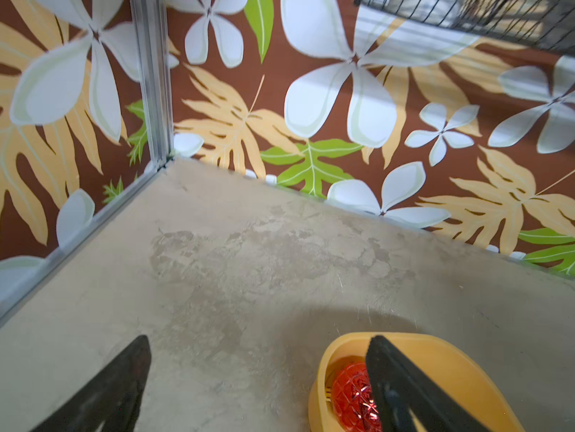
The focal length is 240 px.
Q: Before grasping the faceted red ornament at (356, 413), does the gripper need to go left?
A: No
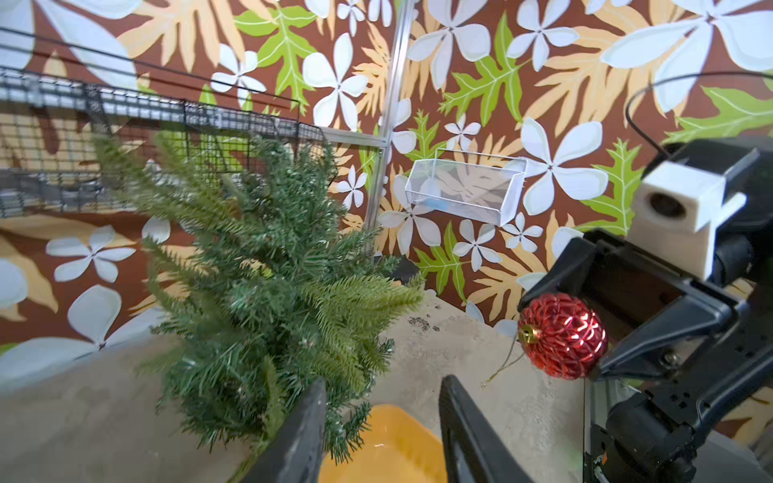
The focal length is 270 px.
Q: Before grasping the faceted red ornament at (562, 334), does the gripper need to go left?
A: No
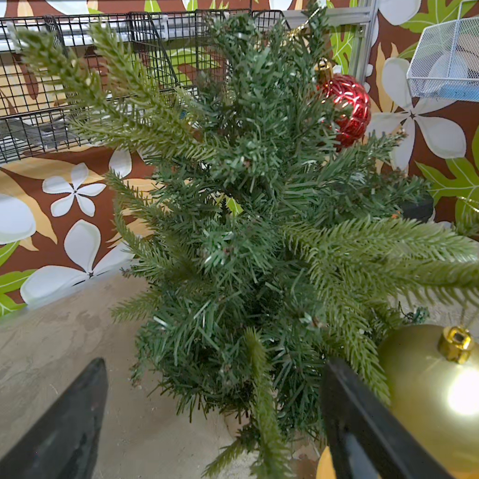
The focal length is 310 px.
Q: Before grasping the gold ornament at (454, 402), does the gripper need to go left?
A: No
